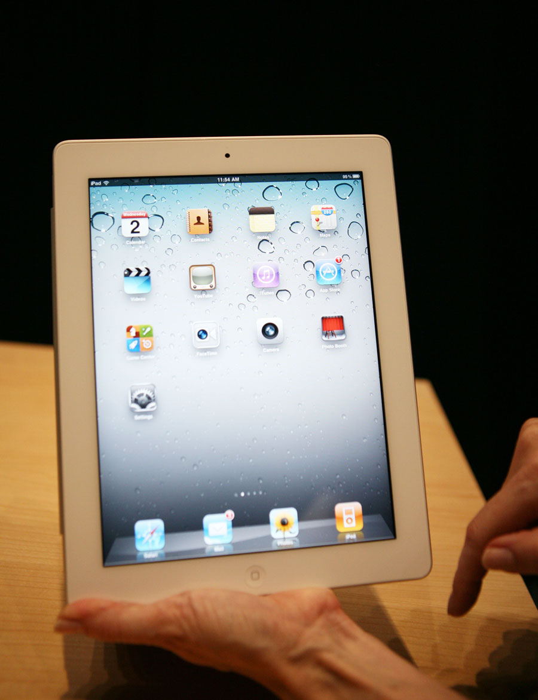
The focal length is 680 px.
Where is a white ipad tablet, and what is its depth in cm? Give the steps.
Position in the image: (232, 367)
Edge pixels: (211, 139), (256, 590)
Apparent size = √((256 − 211)² + (590 − 139)²) = 453 px
Real size ≈ 23.9 cm
Depth = focal length × real size / apparent size = 680 × 23.9 / 453 = 35.9 cm
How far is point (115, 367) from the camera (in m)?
0.349
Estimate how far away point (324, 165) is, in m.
0.382
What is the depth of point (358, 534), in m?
0.351
